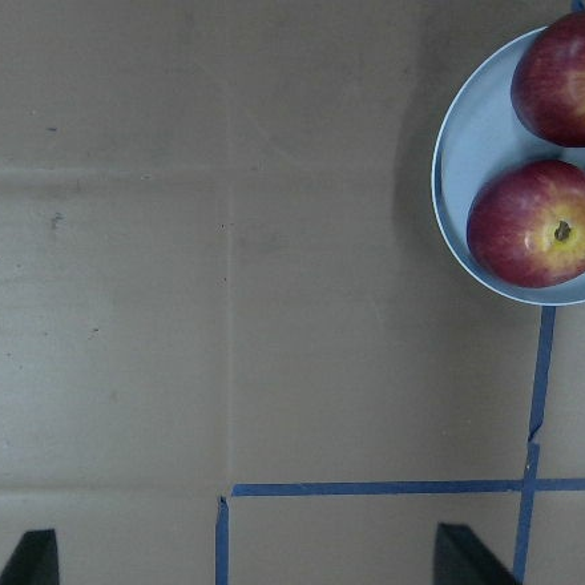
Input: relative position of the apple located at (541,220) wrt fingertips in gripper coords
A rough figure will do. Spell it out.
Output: right seven inches, up four inches, forward eight inches
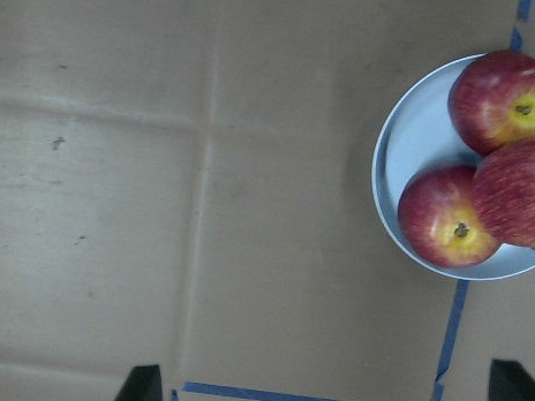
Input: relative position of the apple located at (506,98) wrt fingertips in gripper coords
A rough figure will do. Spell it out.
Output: right five inches, up four inches, forward eight inches
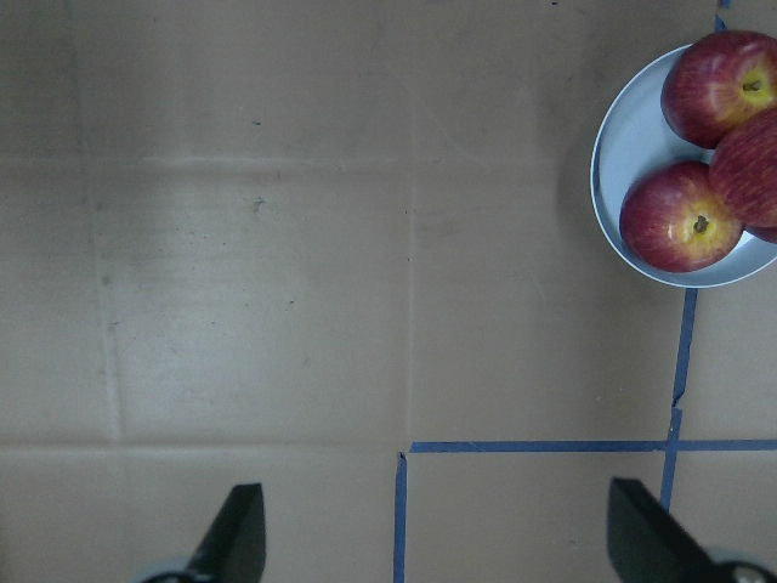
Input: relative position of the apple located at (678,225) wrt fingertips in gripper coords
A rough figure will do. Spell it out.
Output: right seven inches, up three inches, forward nine inches
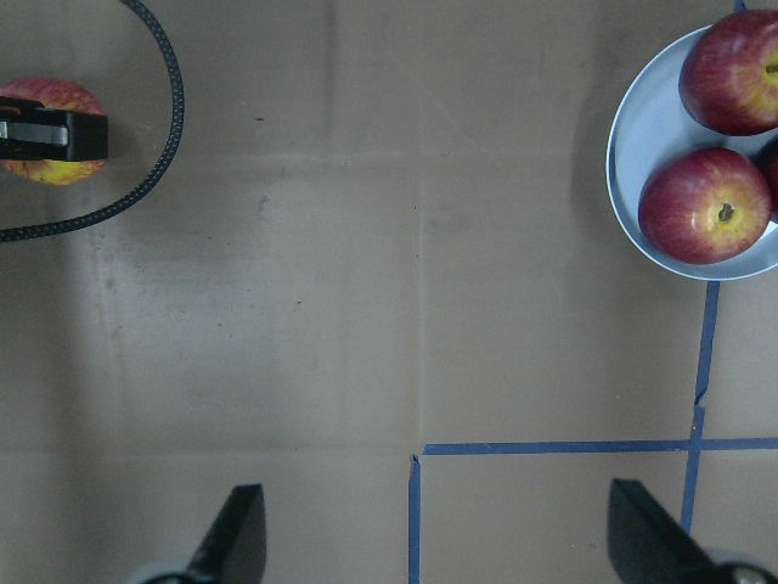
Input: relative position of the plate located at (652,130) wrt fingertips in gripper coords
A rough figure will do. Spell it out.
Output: right seven inches, up six inches, forward eleven inches
